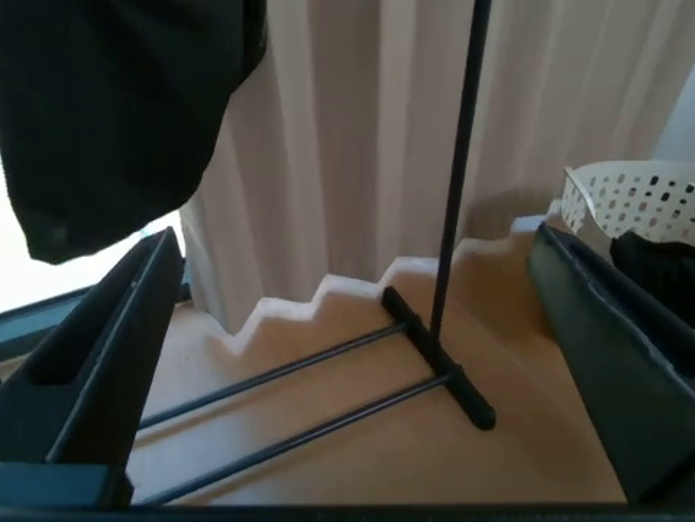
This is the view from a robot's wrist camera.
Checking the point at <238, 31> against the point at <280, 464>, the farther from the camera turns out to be the point at <280, 464>.
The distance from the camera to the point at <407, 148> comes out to 110.1 cm.
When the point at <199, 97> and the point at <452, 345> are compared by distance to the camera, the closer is the point at <199, 97>.
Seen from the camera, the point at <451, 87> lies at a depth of 100.5 cm.
